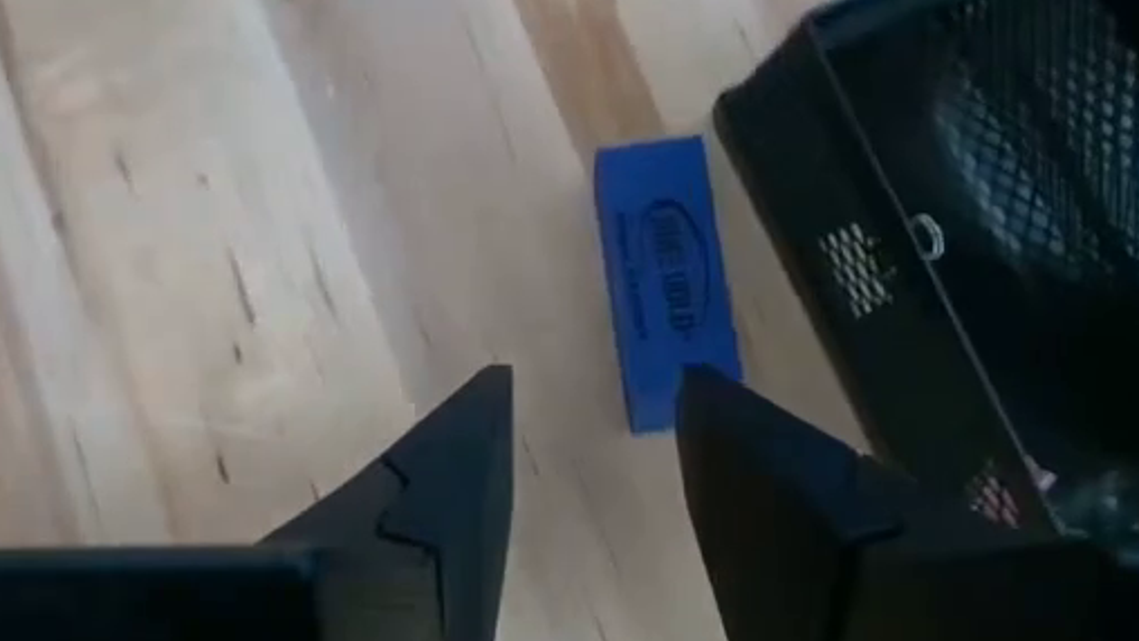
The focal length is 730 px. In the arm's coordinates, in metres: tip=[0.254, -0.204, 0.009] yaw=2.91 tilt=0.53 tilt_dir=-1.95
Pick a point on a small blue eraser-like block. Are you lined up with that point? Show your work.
Small blue eraser-like block: at (662, 310)
Spot straight below the gripper: (584, 392)
Error right in the picture ≈ 0.012 m
Error up in the picture ≈ 0.013 m
Picture right, in the arm's axes = (cos(yaw), sin(yaw)) = (cos(2.91), sin(2.91)) = (-0.973, 0.230)
Picture up, in the arm's axes = (-sin(yaw), cos(yaw)) = (-0.230, -0.973)
Move = error right × picture right + error up × picture up = 0.012 × (-0.973, 0.230) + 0.013 × (-0.230, -0.973) = (-0.015, -0.010) m
Target = tip + move = (0.254, -0.204) + (-0.015, -0.010) = (0.239, -0.214) m
Length of the move = √((-0.015)² + (-0.010)²) = 0.018 m
Lined up (within 0.02 m)? 0.018 < 0.02, so yes
